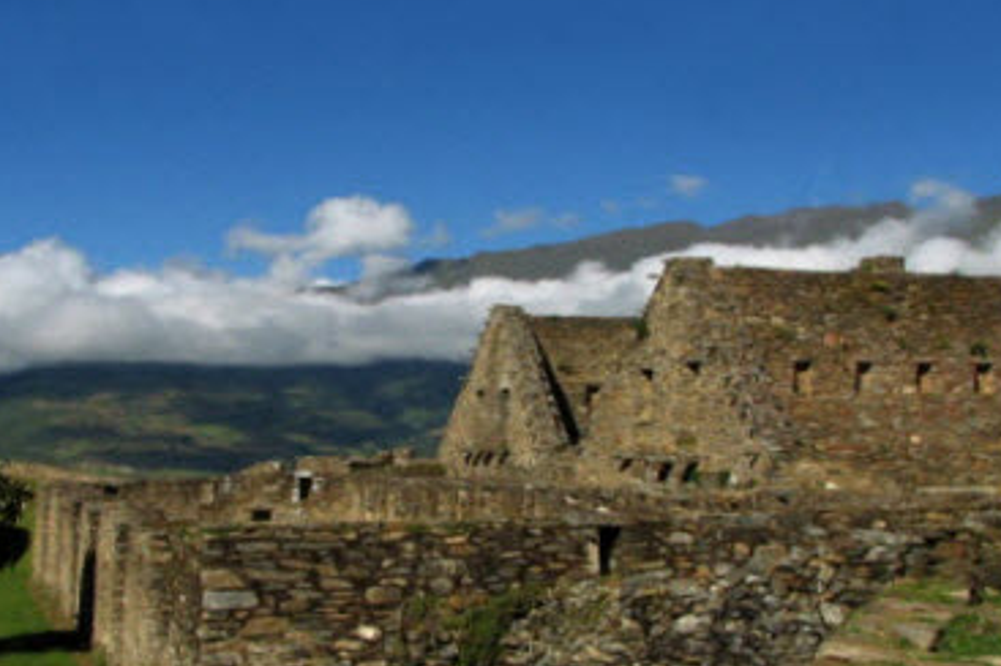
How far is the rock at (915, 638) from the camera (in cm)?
868.8
